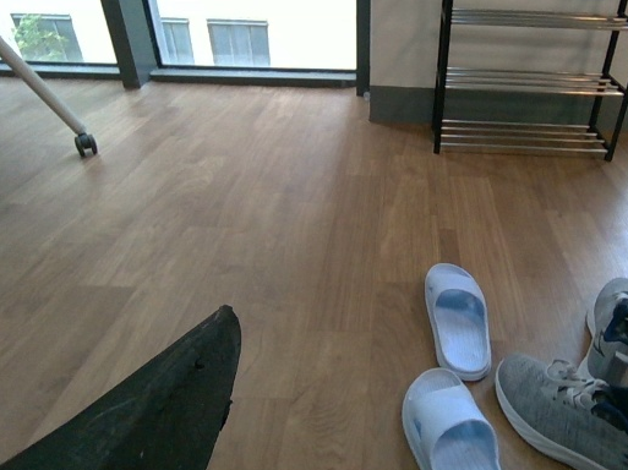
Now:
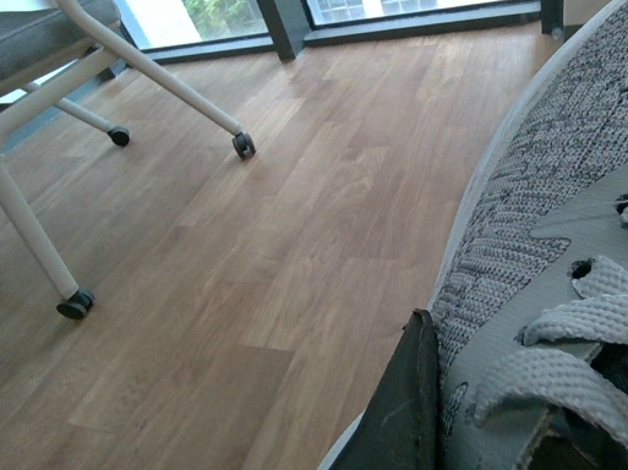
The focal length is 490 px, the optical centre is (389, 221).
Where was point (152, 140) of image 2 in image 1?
out of view
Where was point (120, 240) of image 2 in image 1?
out of view
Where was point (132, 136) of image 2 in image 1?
out of view
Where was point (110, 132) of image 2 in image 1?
out of view
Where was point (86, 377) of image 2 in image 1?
out of view
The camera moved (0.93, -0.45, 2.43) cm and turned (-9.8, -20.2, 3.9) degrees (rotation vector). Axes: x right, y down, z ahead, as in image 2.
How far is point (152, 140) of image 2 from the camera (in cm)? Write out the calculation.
Match in image 1: out of view, so can't triangulate
Depth by eye ≈ 151.2 cm
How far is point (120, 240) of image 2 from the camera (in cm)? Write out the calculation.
Match in image 1: out of view, so can't triangulate
Depth by eye ≈ 109.7 cm
